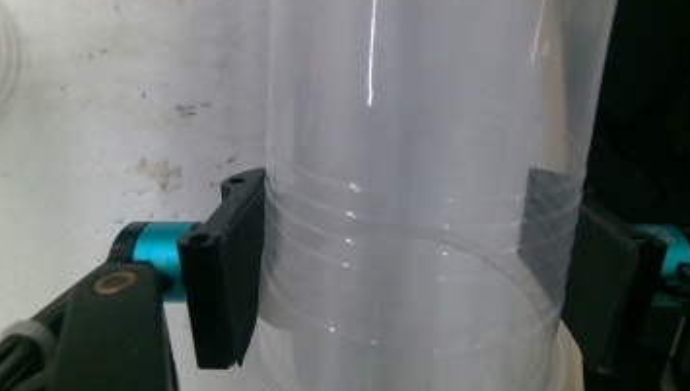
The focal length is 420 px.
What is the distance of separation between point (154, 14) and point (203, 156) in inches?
2.73

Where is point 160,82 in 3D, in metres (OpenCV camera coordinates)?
(-0.084, -0.052, 0.196)

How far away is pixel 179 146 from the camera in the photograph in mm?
196

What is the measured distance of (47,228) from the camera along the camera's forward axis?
0.20 meters

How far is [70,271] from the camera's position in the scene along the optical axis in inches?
7.84

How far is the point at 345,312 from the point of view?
0.12 metres

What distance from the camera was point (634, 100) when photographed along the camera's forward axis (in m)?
0.31

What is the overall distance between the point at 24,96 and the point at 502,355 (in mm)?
227

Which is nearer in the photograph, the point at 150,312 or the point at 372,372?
the point at 150,312

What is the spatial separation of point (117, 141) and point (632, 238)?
0.20 metres

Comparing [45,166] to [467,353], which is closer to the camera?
[467,353]

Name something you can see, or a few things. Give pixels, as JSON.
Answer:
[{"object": "clear cup", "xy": [418, 154]}]

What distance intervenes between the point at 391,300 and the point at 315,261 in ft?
0.08

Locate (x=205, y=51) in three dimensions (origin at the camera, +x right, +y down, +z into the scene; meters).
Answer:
(-0.064, -0.066, 0.195)

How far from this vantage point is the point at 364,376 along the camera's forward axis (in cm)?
11.4

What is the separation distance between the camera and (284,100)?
17.8 cm

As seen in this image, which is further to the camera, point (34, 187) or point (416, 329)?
point (34, 187)

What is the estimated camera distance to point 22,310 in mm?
201
